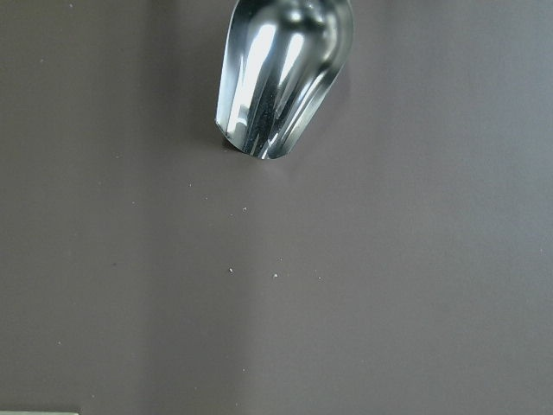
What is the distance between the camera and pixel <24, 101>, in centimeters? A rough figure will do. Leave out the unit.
37
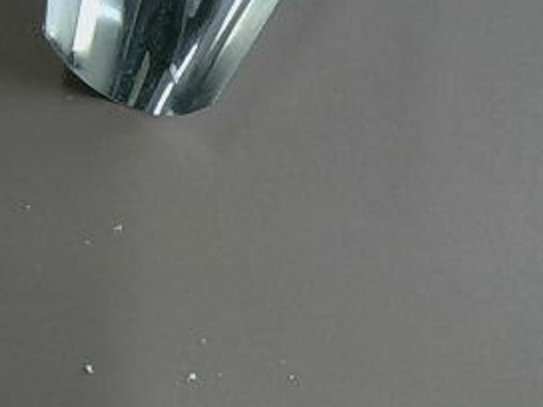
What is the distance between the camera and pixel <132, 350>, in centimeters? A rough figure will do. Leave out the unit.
36
